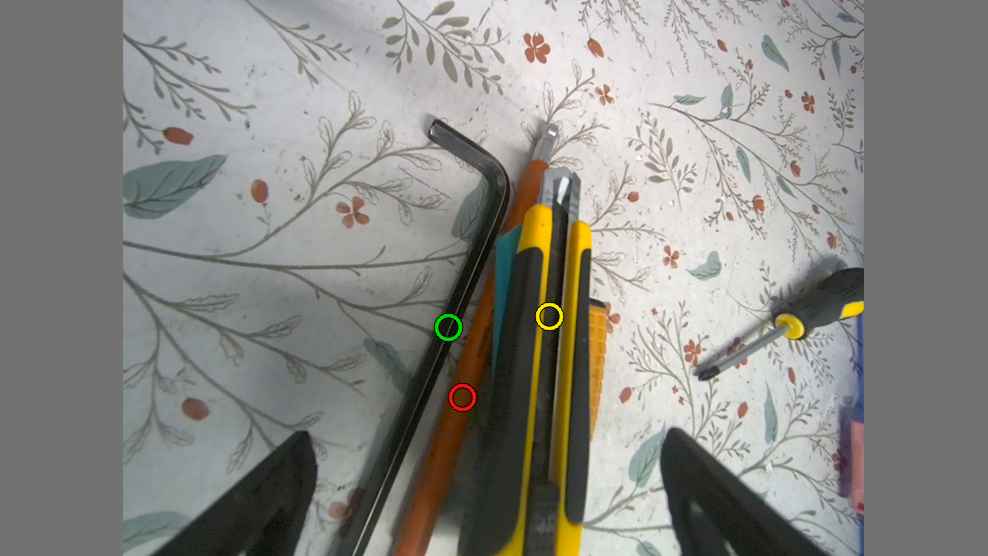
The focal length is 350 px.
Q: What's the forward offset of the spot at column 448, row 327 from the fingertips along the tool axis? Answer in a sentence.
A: In the gripper's forward direction, the gap from the tips to the spot at column 448, row 327 measures 56 mm.
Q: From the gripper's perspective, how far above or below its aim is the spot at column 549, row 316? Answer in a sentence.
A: For the arm to point straight at the spot at column 549, row 316, its up/down shift in the gripper's own frame is 9 mm up.
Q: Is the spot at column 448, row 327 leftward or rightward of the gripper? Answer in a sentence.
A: To center on the spot at column 448, row 327, the arm must translate left.
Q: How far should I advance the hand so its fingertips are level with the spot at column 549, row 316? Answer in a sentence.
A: The fingertips would draw even with the spot at column 549, row 316 after a forward move of 44 mm.
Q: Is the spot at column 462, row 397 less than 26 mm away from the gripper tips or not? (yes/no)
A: no
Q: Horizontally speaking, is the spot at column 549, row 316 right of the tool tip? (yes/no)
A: yes
